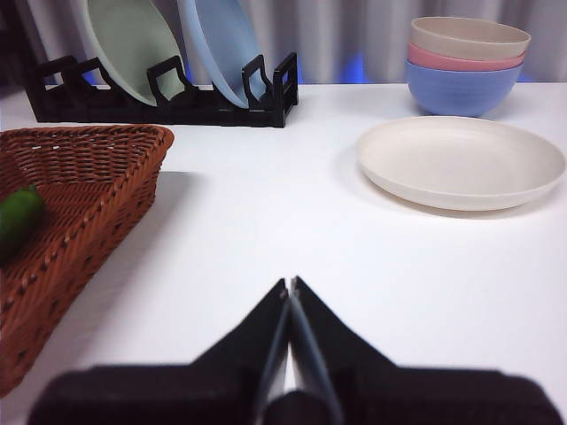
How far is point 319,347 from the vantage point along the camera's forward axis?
0.086 m

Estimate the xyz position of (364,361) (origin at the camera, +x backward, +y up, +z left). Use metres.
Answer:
(-0.080, -0.030, -0.015)

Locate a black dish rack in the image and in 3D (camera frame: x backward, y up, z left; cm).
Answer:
(160, 98), at (-59.9, 16.8, 19.4)

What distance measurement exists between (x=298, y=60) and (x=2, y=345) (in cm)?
69.0

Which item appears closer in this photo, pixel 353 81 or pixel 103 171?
pixel 103 171

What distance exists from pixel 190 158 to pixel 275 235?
203 mm

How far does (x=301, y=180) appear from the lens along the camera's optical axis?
440 mm

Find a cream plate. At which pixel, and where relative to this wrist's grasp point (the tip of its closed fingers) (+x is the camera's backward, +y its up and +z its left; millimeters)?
(461, 161), offset (-323, 85, -189)

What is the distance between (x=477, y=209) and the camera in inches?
13.73

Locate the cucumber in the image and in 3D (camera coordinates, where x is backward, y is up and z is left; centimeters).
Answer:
(19, 215), at (-31.6, -0.3, 21.3)

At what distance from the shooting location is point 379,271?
1.006 feet

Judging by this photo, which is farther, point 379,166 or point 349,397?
point 379,166

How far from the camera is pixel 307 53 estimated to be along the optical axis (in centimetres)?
75.1

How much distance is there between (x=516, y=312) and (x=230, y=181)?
298 millimetres

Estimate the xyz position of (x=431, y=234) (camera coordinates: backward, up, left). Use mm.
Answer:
(-344, -20, -121)

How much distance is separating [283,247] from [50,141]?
0.887 feet

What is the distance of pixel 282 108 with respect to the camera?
0.569m

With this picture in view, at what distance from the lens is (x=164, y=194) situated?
0.424 metres

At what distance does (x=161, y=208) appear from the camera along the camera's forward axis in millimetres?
399

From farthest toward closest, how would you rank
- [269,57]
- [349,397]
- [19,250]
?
1. [269,57]
2. [19,250]
3. [349,397]
